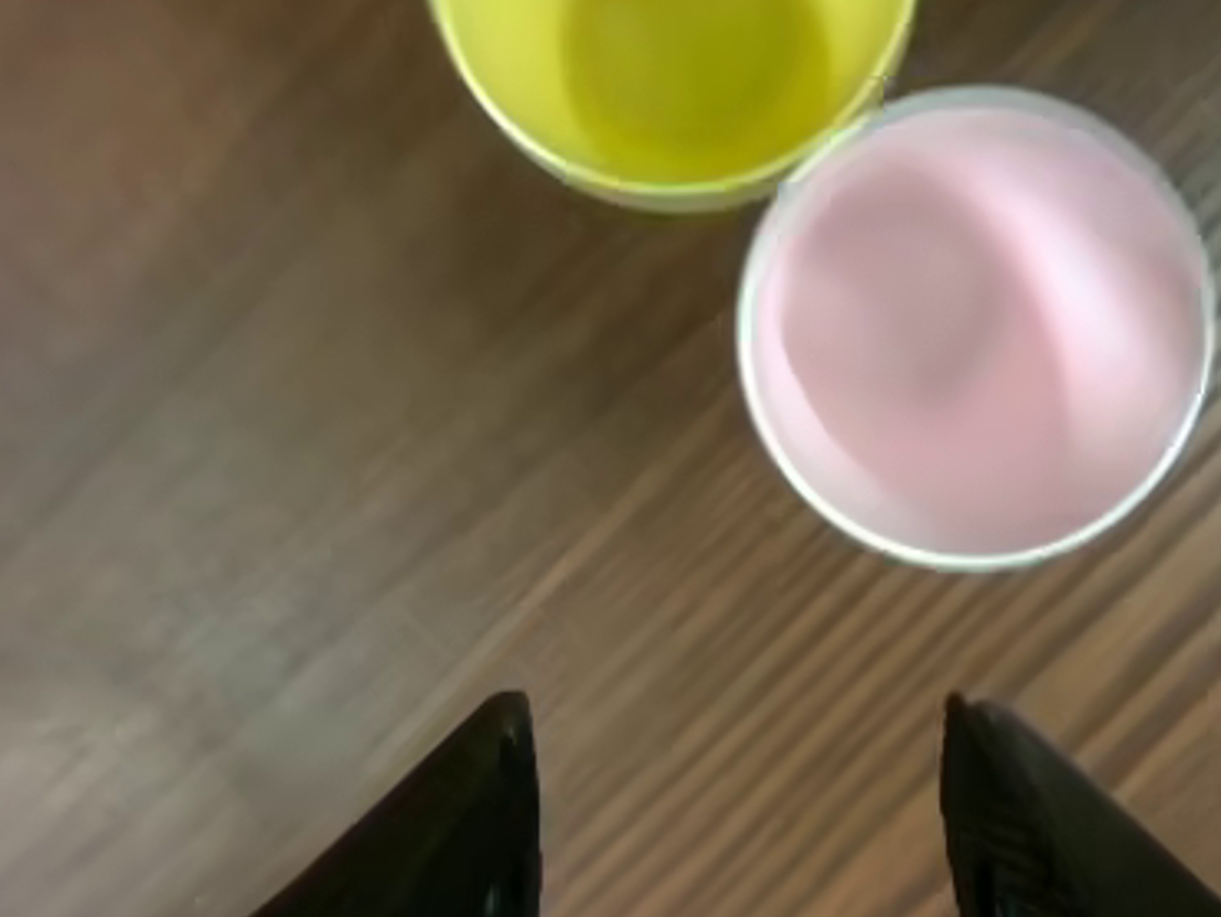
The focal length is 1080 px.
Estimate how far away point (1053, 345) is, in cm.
24.9
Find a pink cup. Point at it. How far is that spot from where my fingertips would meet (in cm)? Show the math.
Where the fingertips would meet: pixel (765, 745), depth ≈ 9.5 cm
Pink cup: pixel (981, 273), depth ≈ 25.5 cm
Ahead = object depth - fingertip depth = 25.5 - 9.5 = 16.0 cm
Right of the fingertips ≈ 5.1 cm
Down from the fingertips ≈ -5.3 cm
Distance = √(ahead² + right² + down²) = √(16.0² + 5.1² + (-5.3)²) = 17.6 cm
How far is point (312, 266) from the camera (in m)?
0.250
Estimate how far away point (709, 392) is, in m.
0.257
